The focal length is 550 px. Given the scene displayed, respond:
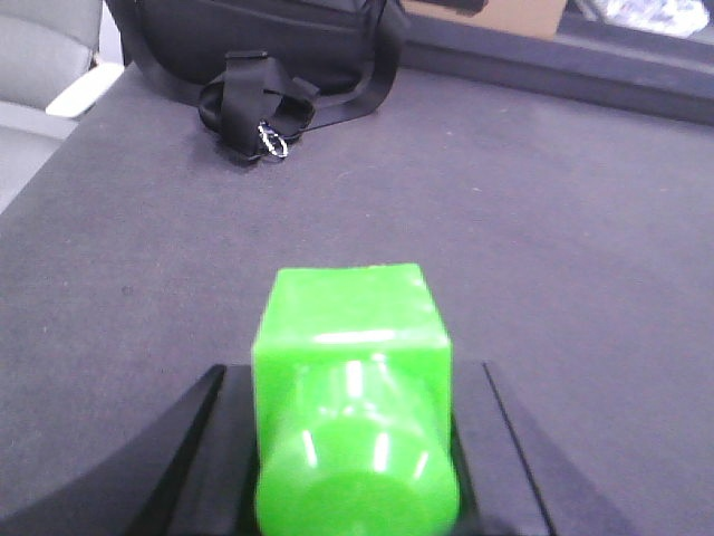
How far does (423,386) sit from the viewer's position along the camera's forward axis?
0.275ft

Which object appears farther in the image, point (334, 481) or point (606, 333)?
point (606, 333)

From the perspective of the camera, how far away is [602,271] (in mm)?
515

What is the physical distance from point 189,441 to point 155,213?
429mm

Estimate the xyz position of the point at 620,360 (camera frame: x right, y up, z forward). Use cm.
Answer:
(21.9, -9.2, 43.8)

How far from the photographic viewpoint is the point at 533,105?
0.76m

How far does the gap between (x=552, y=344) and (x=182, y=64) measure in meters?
0.47

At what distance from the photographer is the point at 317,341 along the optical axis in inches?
3.29

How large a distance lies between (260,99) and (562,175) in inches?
13.84

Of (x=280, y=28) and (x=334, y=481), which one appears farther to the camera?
(x=280, y=28)

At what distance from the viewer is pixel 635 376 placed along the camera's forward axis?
427 mm

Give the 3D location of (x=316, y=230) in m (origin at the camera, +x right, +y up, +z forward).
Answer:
(-0.024, 0.011, 0.495)

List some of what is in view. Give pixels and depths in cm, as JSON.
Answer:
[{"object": "green block", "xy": [351, 357], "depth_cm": 8.3}, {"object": "metal clip", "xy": [270, 139], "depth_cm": 56.6}, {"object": "bag", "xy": [258, 46], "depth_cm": 60.7}]

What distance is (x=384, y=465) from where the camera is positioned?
0.07 metres

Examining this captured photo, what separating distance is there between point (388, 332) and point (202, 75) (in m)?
0.59

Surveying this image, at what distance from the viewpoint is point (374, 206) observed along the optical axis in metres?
0.54

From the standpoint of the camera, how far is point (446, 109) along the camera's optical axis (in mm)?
706

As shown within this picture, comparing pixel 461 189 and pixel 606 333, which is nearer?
pixel 606 333
